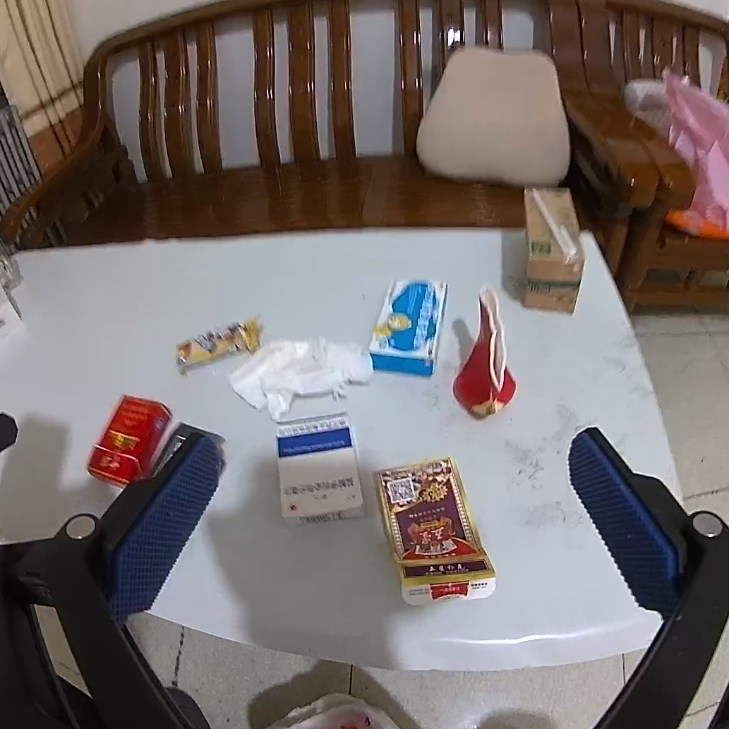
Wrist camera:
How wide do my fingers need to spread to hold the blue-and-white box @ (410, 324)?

6.1 cm

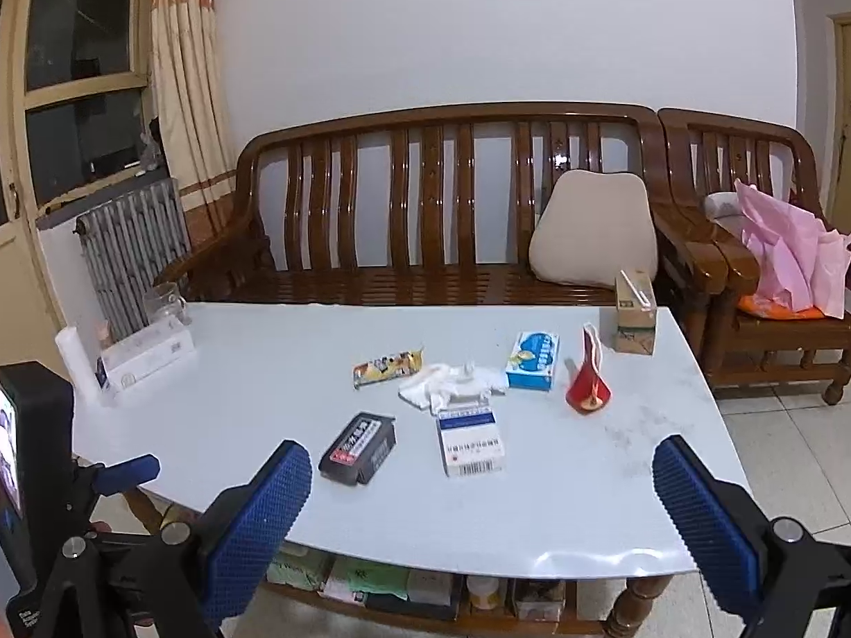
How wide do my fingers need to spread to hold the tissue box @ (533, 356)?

5.9 cm

